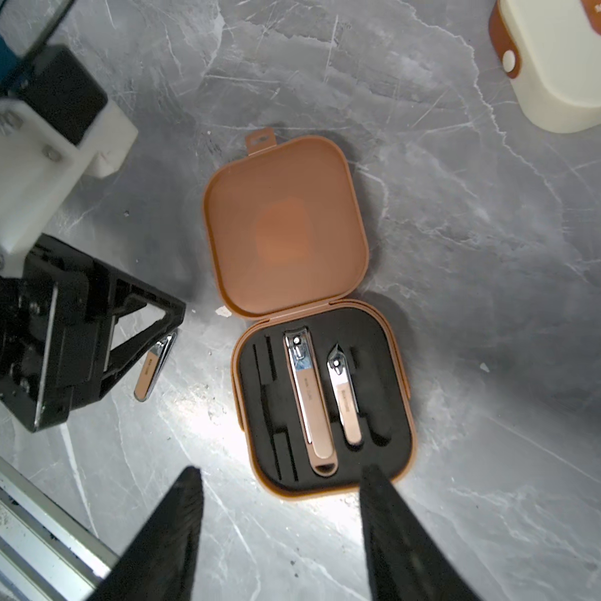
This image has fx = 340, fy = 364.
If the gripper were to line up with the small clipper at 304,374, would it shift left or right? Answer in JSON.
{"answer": "right"}
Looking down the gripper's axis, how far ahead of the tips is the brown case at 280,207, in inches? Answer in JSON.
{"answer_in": 6.8}
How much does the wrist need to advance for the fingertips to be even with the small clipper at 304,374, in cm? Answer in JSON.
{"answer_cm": 11.1}
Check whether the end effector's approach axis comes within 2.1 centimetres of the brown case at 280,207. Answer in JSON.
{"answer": false}
